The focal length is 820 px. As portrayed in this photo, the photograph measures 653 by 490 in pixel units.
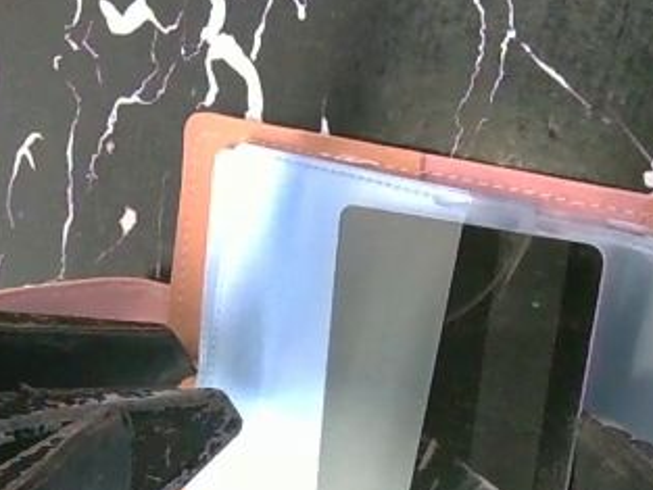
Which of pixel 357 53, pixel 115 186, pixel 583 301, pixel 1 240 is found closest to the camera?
pixel 583 301

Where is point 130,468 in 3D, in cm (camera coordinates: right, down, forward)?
(-3.7, 4.2, 15.0)

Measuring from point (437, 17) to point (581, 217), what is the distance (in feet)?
0.15

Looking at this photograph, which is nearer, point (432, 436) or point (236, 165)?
point (432, 436)

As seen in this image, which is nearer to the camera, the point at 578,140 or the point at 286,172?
the point at 578,140

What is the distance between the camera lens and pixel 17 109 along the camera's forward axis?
0.22 meters

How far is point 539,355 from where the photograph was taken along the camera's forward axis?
5.47 inches

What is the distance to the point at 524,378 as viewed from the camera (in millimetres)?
140

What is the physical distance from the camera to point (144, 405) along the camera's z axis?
0.15 metres

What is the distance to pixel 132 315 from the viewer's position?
0.20 m

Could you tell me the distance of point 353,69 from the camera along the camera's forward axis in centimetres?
17.0

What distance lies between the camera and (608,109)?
145mm

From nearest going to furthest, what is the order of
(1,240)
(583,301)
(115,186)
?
1. (583,301)
2. (115,186)
3. (1,240)

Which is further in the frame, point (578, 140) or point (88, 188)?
point (88, 188)

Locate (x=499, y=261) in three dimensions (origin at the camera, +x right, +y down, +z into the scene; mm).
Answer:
(30, 3, 143)

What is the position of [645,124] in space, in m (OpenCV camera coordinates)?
(0.055, -0.021, 0.142)

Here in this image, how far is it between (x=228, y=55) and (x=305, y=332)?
0.209ft

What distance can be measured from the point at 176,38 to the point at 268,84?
0.03m

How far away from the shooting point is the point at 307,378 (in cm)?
17.4

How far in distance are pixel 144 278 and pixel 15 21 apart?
0.08 metres

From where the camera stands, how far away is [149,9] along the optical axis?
0.643 feet

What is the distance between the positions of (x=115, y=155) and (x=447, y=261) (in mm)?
96
